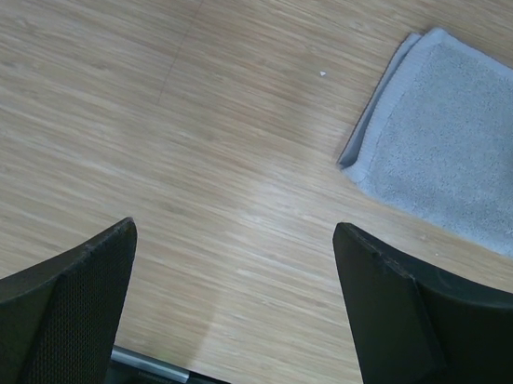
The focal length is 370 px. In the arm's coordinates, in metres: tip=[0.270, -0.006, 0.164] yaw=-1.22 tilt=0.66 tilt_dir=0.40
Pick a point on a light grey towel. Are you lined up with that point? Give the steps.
Light grey towel: pixel (445, 146)
Going straight down, the gripper lands at: (247, 165)
Error right in the image ≈ 0.156 m
Error up in the image ≈ 0.018 m
Image right, in the arm's axes = (cos(yaw), sin(yaw)) = (cos(-1.22), sin(-1.22)) = (0.344, -0.939)
Image up, in the arm's axes = (-sin(yaw), cos(yaw)) = (0.939, 0.344)
Move = error right · image right + error up · image up = 0.156 · (0.344, -0.939) + 0.018 · (0.939, 0.344) = (0.071, -0.140) m
New position = tip + move = (0.270, -0.006) + (0.071, -0.140) = (0.341, -0.146) m
Length of the move = √(0.071² + (-0.140)²) = 0.157 m
Lined up (within 0.02 m)? 0.157 ≥ 0.02, so no
